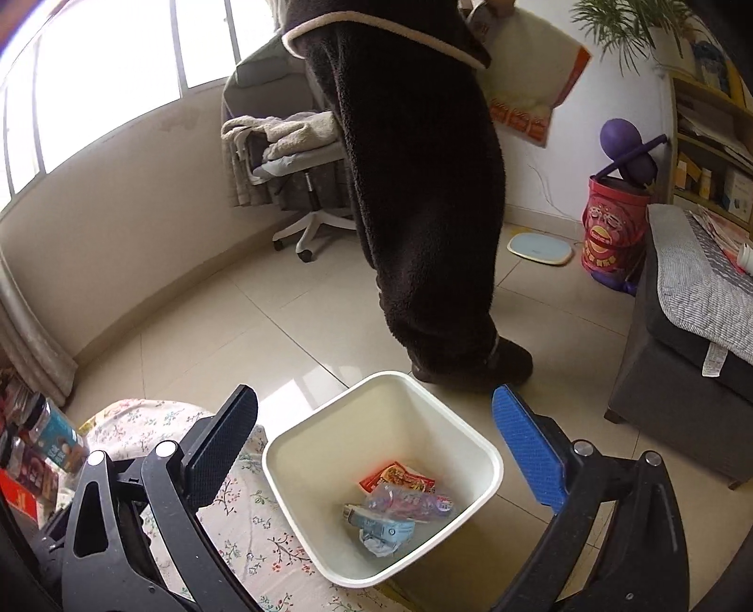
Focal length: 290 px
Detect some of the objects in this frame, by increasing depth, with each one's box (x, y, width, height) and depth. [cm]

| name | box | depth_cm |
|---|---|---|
| white plastic bin | [263, 372, 240, 216] | 37.0 |
| red snack wrapper | [359, 461, 77, 32] | 45.5 |
| purple balloon | [591, 271, 46, 26] | 78.4 |
| bathroom scale | [507, 232, 66, 34] | 107.3 |
| office chair | [223, 34, 132, 229] | 119.6 |

